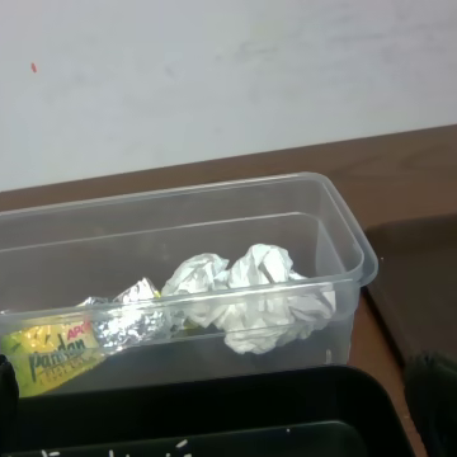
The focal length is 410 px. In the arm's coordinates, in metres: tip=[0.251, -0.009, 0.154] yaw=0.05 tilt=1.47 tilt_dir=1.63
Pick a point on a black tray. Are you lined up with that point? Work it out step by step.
Black tray: pixel (205, 400)
Where the gripper would land, going straight down: below the picture
Gap right in the picture ≈ -0.016 m
Gap up in the picture ≈ 0.092 m
Picture right, in the arm's axes = (cos(yaw), sin(yaw)) = (cos(0.05), sin(0.05)) = (0.999, 0.050)
Picture up, in the arm's axes = (-sin(yaw), cos(yaw)) = (-0.050, 0.999)
Move = gap right × picture right + gap up × picture up = -0.016 × (0.999, 0.050) + 0.092 × (-0.050, 0.999) = (-0.021, 0.091) m
Goal = tip + move = (0.251, -0.009) + (-0.021, 0.091) = (0.230, 0.082) m
Length of the move = √((-0.021)² + 0.091²) = 0.093 m
Lined up (within 0.02 m)? 0.093 ≥ 0.02, so no
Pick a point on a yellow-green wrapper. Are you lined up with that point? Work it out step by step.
Yellow-green wrapper: pixel (52, 349)
Where the gripper would land, going straight down: below the picture
Gap right in the picture ≈ -0.100 m
Gap up in the picture ≈ 0.103 m
Picture right, in the arm's axes = (cos(yaw), sin(yaw)) = (cos(0.05), sin(0.05)) = (0.999, 0.050)
Picture up, in the arm's axes = (-sin(yaw), cos(yaw)) = (-0.050, 0.999)
Move = gap right × picture right + gap up × picture up = -0.100 × (0.999, 0.050) + 0.103 × (-0.050, 0.999) = (-0.105, 0.098) m
Goal = tip + move = (0.251, -0.009) + (-0.105, 0.098) = (0.146, 0.089) m
Length of the move = √((-0.105)² + 0.098²) = 0.144 m
Lined up (within 0.02 m)? 0.144 ≥ 0.02, so no
